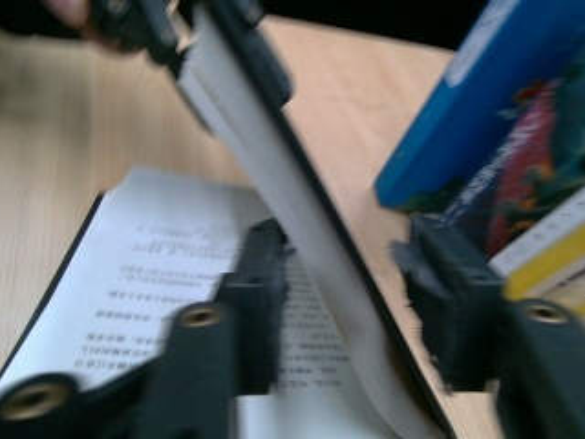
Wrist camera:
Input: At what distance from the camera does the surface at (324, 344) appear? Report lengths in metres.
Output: 0.257 m.
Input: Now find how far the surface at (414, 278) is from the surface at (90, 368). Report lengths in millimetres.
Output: 195 mm.
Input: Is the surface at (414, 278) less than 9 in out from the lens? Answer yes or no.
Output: Yes.
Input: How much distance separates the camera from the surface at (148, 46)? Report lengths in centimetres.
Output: 18.0 cm.
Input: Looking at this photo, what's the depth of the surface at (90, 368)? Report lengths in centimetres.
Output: 21.6 cm.
